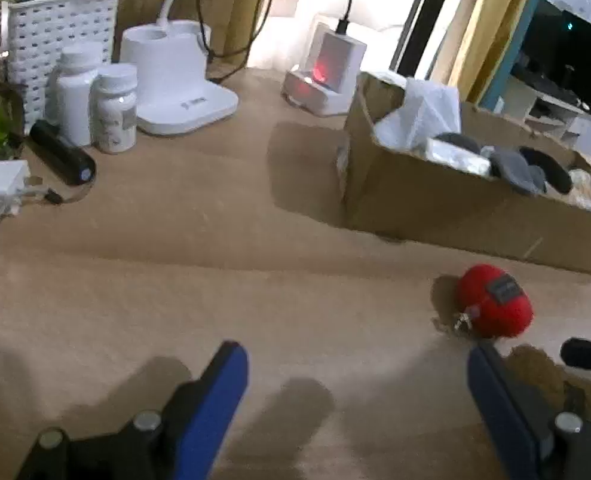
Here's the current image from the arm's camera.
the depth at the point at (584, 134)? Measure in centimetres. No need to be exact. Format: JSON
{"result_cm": 160}

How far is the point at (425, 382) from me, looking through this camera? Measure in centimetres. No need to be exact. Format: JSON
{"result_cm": 16}

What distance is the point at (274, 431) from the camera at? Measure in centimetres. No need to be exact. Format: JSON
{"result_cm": 14}

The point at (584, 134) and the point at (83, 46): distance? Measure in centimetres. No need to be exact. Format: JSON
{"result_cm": 235}

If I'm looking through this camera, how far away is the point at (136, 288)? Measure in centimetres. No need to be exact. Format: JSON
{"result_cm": 17}

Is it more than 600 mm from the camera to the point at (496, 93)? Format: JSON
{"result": true}

